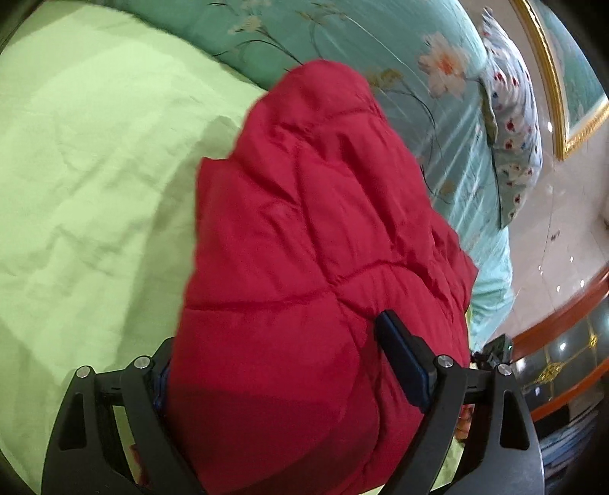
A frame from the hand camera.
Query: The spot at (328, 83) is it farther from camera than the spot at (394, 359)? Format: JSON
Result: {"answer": true}
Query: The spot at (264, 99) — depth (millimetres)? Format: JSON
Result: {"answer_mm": 127}
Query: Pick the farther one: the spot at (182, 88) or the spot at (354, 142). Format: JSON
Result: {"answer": "spot at (182, 88)"}
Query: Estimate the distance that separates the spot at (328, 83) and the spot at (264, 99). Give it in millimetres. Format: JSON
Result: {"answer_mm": 43}
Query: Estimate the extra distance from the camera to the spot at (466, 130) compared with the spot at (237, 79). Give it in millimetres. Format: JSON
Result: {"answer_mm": 62}
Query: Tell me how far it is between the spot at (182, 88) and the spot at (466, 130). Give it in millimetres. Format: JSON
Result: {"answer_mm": 425}
